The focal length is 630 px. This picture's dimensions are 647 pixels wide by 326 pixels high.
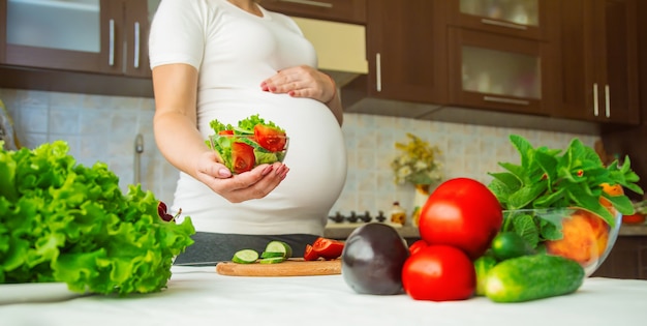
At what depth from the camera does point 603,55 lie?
127 inches

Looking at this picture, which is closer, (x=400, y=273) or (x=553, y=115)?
(x=400, y=273)

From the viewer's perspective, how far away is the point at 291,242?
122 cm

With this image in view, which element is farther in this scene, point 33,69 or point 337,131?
point 33,69

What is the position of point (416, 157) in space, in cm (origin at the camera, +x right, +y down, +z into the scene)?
(44, -2, 299)

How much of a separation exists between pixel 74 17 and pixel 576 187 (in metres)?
2.00

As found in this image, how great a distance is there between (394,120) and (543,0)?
94 cm

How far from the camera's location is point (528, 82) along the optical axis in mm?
3043

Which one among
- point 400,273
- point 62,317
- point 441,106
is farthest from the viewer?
point 441,106

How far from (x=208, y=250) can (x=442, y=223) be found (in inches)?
26.5

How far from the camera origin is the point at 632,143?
3.42m

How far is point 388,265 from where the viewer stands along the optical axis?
22.7 inches

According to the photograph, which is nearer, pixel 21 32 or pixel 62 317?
pixel 62 317

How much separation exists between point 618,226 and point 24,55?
199 cm

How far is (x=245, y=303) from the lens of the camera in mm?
538

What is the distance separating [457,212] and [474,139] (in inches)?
109

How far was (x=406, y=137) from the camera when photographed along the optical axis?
3053 millimetres

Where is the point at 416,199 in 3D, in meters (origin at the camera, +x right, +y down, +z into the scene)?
(0.44, 0.17, 2.97)

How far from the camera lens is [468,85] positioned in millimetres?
2898

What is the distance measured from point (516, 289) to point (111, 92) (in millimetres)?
2236

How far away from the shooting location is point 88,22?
7.30 ft

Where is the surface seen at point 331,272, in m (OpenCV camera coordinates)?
(0.01, 0.15, 0.84)

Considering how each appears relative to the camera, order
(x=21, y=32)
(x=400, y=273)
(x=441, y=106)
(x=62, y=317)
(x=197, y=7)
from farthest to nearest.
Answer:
(x=441, y=106) > (x=21, y=32) > (x=197, y=7) > (x=400, y=273) > (x=62, y=317)
